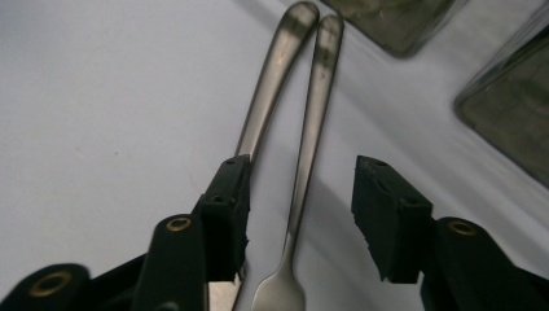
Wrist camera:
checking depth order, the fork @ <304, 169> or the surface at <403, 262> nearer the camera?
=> surface at <403, 262>
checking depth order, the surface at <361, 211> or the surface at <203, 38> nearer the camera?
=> surface at <361, 211>
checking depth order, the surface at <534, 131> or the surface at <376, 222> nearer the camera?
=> surface at <376, 222>
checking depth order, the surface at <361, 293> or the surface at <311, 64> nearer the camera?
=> surface at <361, 293>
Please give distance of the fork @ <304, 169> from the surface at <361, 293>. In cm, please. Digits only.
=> 6.0
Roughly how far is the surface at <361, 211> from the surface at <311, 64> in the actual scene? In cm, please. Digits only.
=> 8.4
